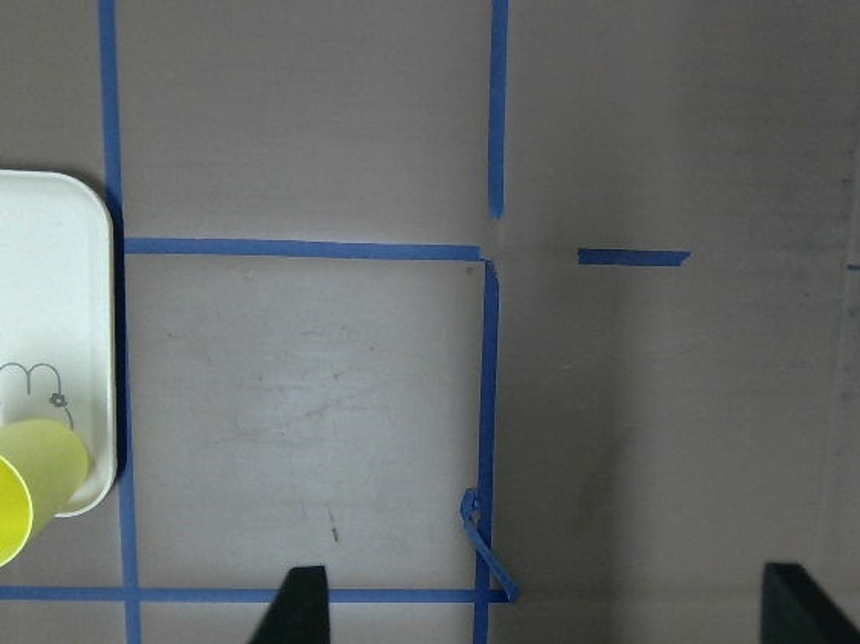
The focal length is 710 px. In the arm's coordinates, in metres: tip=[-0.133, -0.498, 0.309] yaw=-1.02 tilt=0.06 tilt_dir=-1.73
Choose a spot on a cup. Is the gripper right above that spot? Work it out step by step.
Cup: at (42, 456)
Spot straight below the gripper: (492, 338)
Offset right in the picture: about -0.268 m
Offset up in the picture: about -0.056 m
Picture right, in the arm's axes = (cos(yaw), sin(yaw)) = (cos(-1.02), sin(-1.02)) = (0.523, -0.852)
Picture up, in the arm's axes = (-sin(yaw), cos(yaw)) = (0.852, 0.523)
Move = offset right * picture right + offset up * picture up = -0.268 * (0.523, -0.852) + (-0.056) * (0.852, 0.523) = (-0.188, 0.199) m
Goal = tip + move = (-0.133, -0.498) + (-0.188, 0.199) = (-0.321, -0.299) m
Length of the move = sqrt((-0.188)^2 + 0.199^2) = 0.274 m
Lined up (within 0.02 m)? 0.274 >= 0.02, so no
